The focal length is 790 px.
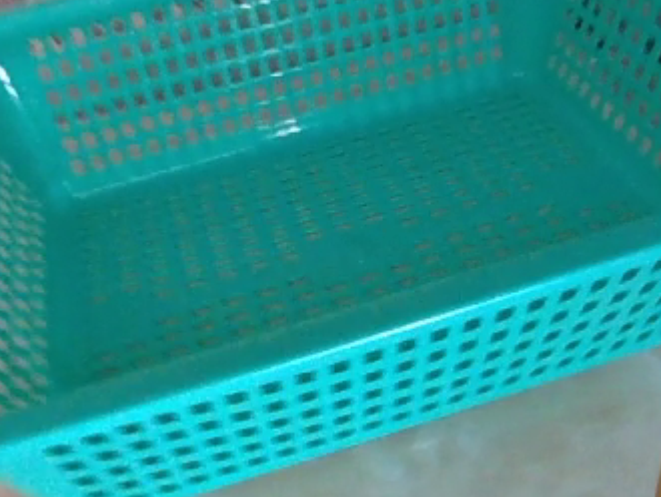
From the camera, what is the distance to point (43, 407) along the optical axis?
7.76 inches

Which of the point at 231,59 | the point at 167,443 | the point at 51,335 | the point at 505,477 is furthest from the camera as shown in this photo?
the point at 231,59

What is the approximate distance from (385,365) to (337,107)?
8.76 inches

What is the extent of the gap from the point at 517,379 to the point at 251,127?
0.207 m

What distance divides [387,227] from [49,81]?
18.5 centimetres

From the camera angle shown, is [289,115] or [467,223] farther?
[289,115]

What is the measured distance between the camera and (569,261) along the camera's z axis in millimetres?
215

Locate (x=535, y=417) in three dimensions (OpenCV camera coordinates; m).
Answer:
(0.075, 0.062, 0.304)

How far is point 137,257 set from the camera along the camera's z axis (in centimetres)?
38.4

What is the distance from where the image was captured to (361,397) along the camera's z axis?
10.18 inches

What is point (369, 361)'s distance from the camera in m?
0.239

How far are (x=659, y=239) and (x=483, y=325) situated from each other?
0.056m

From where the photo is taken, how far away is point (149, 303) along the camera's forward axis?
0.361 metres

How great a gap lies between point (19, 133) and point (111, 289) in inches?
3.75

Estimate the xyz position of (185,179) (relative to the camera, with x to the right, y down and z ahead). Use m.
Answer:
(-0.079, -0.037, 0.422)

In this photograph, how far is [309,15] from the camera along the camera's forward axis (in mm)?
407

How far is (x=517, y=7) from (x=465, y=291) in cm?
27.3

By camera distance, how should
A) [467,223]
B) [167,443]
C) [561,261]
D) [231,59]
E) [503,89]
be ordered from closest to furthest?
[561,261], [167,443], [467,223], [231,59], [503,89]

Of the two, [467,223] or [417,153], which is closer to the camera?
[467,223]

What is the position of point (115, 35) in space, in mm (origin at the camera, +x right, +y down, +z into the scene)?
(-109, -108, 384)

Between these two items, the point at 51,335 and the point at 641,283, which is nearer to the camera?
the point at 641,283

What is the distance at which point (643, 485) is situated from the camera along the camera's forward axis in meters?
0.282

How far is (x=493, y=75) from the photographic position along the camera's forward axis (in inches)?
17.70
